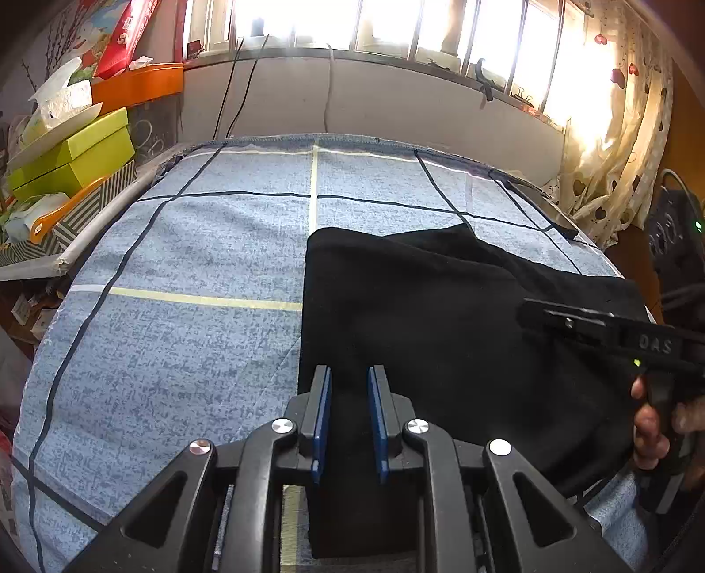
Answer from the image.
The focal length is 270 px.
Of the surface at column 150, row 291 and the surface at column 262, row 422, the one farther from the camera is the surface at column 150, row 291.
Seen from the camera, the surface at column 509, row 119 lies at a depth of 0.547 metres.
A string stretched from the surface at column 142, row 377 to the surface at column 216, row 439 would measure 0.056 metres.
The distance from the camera to the surface at column 518, row 402 is 0.123 metres.
Comparing the surface at column 393, row 246 with the surface at column 142, row 377, the nearer to the camera is the surface at column 142, row 377.
The distance from the camera to the surface at column 216, row 439 is 0.098 metres.
